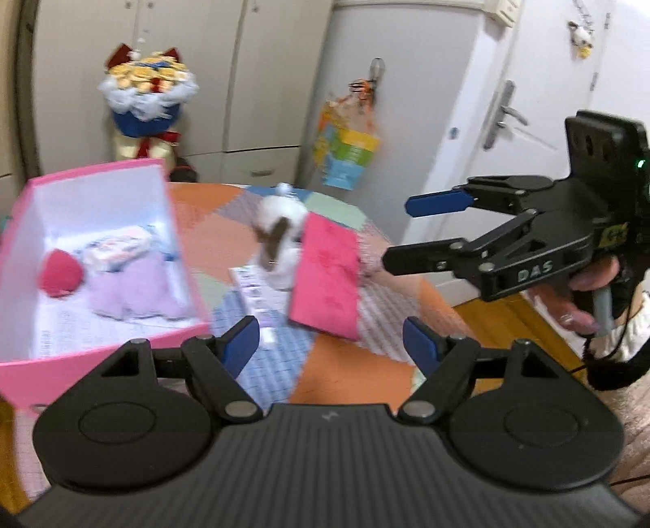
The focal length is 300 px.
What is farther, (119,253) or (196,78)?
(196,78)

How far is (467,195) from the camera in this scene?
0.23m

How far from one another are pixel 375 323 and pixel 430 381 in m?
0.30

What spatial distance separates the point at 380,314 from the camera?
0.38 metres

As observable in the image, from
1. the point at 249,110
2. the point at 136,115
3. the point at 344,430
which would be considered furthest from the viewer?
the point at 249,110

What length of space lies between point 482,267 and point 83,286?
0.40 m

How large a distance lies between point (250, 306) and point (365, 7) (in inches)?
41.29

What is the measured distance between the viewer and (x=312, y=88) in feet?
3.58

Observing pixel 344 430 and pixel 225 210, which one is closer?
pixel 344 430

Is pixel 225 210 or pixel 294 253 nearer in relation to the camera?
pixel 294 253

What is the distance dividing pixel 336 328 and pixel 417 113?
65.7 cm

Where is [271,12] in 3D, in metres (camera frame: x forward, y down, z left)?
(0.788, -0.814, 0.191)

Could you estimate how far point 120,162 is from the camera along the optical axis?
318 mm

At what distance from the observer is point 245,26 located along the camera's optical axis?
777mm

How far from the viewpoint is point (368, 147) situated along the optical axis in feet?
2.73

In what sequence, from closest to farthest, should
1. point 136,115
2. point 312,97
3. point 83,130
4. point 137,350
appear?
point 137,350
point 136,115
point 83,130
point 312,97

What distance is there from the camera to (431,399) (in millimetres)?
63

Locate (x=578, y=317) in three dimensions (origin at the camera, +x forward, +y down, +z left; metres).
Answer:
(0.155, 0.047, -0.175)

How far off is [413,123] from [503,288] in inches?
29.26

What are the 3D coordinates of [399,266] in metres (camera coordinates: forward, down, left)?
(0.179, 0.010, -0.043)

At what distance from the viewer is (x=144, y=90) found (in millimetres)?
535

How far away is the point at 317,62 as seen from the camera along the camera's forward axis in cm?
102.3

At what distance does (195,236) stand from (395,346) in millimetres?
314
